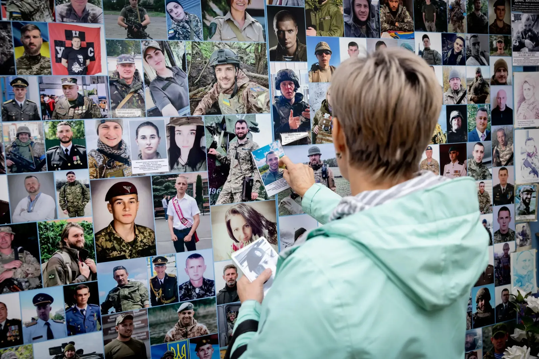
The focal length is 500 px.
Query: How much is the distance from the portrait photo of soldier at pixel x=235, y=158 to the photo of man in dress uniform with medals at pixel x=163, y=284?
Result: roughly 0.38 meters
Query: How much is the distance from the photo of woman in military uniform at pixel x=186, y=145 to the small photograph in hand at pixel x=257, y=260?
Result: roughly 0.35 meters
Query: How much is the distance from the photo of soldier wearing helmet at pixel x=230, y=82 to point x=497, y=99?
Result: roughly 0.87 meters
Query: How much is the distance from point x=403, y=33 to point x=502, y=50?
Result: roughly 0.37 meters
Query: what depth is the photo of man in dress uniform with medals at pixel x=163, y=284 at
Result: roughly 1.29 meters
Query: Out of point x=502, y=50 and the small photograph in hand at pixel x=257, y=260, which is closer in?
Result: the small photograph in hand at pixel x=257, y=260
